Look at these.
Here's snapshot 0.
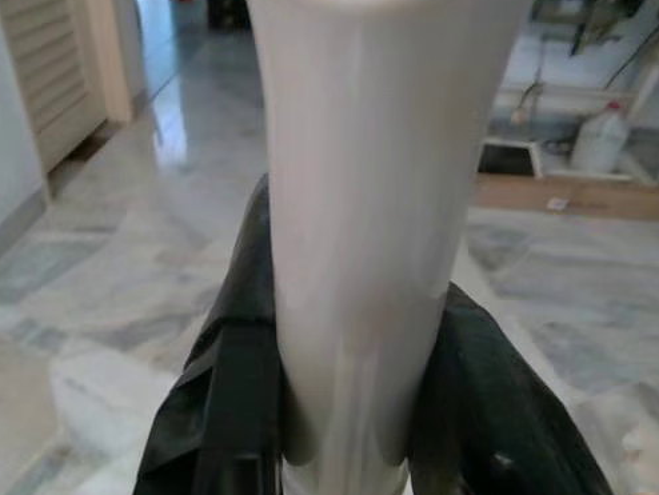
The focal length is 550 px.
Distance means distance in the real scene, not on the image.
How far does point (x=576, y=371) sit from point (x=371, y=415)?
46.7 inches
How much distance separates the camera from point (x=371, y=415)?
2.8 inches
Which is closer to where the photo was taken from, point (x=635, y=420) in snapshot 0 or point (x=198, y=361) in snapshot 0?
Point (x=198, y=361) in snapshot 0
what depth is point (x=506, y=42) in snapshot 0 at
2.4 inches
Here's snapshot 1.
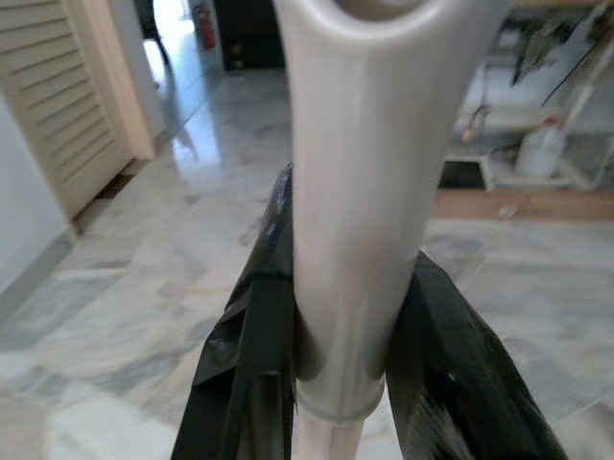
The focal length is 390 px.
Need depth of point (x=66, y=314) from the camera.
42.3 inches
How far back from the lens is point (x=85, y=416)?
33.4 inches
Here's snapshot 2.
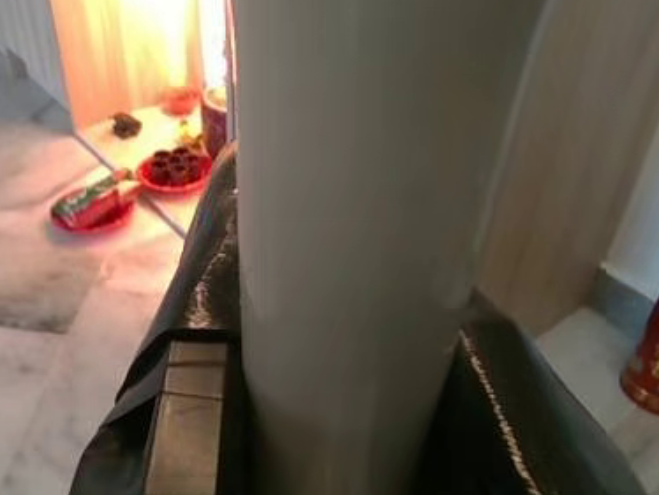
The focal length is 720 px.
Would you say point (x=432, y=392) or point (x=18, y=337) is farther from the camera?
Point (x=18, y=337)
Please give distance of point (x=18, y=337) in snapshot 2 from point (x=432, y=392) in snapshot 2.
44.4 inches
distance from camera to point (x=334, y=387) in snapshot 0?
2.7 inches
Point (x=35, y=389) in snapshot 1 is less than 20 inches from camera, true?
Nope
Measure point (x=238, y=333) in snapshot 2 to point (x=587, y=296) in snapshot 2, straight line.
47.2 inches
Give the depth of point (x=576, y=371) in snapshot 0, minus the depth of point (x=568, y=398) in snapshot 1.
11.0 inches
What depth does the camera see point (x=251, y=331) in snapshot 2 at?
2.6 inches
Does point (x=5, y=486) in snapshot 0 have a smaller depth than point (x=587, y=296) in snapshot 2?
Yep
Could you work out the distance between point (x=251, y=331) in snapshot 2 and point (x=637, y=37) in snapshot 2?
34.7 inches
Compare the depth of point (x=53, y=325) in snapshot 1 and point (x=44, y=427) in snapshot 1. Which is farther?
Point (x=53, y=325) in snapshot 1
